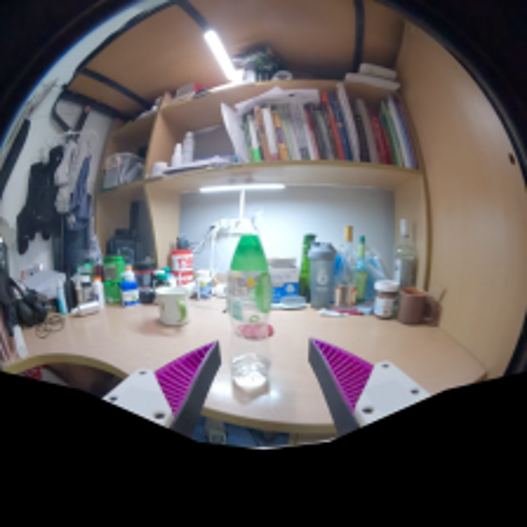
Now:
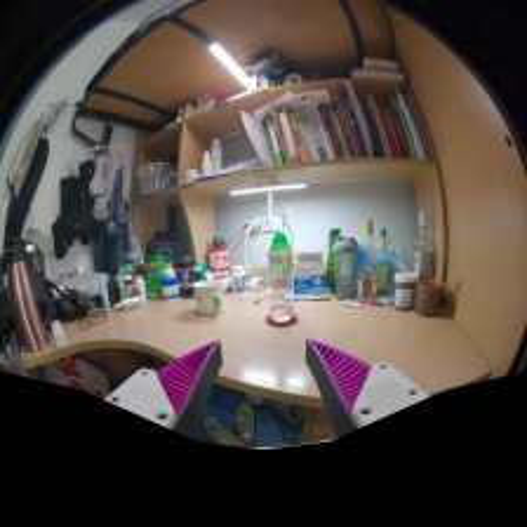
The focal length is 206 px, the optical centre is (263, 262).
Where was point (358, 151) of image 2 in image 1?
[344, 154]
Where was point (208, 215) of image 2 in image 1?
[172, 213]
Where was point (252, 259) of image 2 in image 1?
[219, 264]
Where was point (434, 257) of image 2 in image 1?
[415, 266]
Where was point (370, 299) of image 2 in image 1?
[348, 309]
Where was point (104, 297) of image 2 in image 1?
[61, 301]
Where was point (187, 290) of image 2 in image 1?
[147, 296]
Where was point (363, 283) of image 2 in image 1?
[341, 291]
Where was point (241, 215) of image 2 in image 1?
[207, 215]
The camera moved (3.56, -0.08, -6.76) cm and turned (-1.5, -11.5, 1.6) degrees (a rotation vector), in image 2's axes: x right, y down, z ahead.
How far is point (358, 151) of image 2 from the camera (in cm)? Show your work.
Match in image 1: (344, 154)
Lens distortion: too large to triangulate
Depth ≈ 53.2 cm
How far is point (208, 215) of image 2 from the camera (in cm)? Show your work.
Match in image 1: (172, 213)
Lens distortion: too large to triangulate
Depth ≈ 99.0 cm
